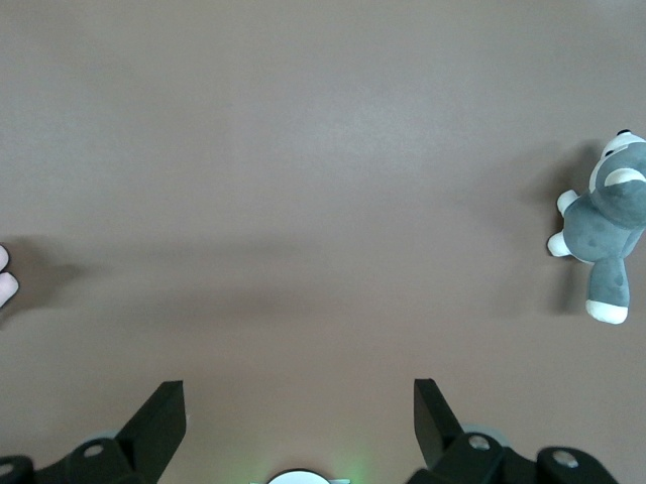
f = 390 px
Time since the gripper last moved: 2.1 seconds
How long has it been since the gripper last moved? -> 2.1 seconds
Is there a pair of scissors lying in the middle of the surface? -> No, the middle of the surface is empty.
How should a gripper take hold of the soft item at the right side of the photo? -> Gently, around its body
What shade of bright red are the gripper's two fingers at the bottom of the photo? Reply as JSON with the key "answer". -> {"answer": "The gripper's fingers are not red; they are black."}
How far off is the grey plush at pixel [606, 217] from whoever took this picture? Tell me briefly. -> Close to 0.553 m.
